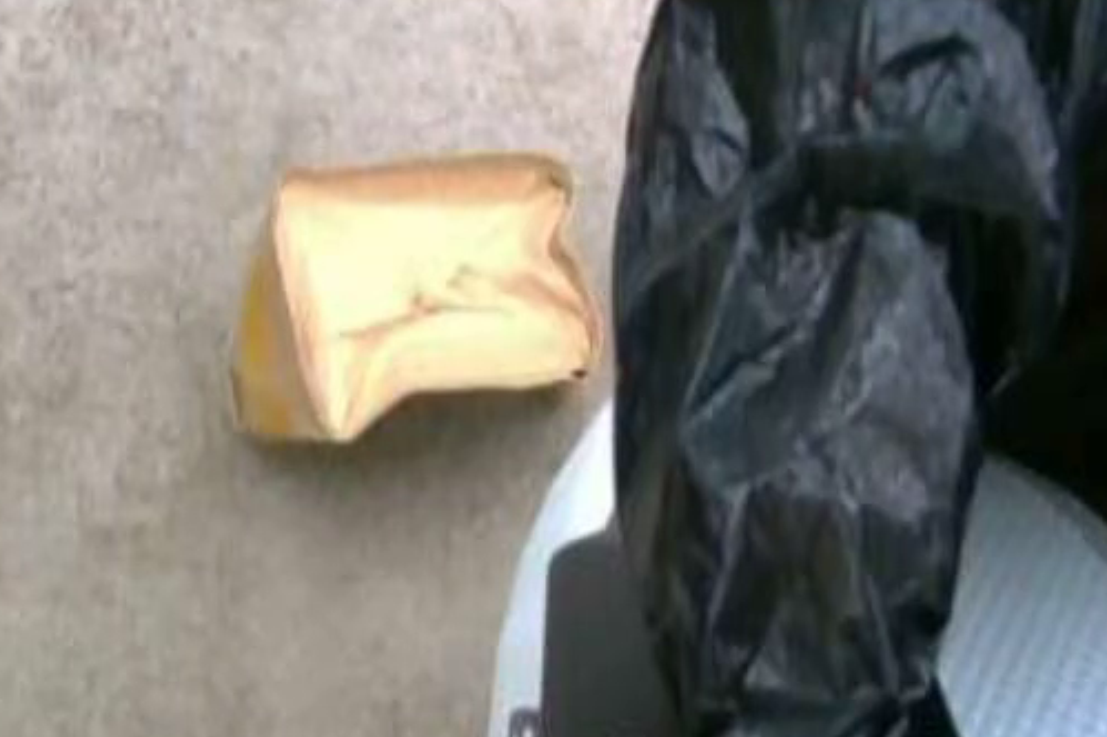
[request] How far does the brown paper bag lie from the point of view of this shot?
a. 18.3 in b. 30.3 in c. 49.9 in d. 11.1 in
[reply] a.
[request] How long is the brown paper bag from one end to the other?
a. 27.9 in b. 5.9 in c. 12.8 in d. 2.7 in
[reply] b.
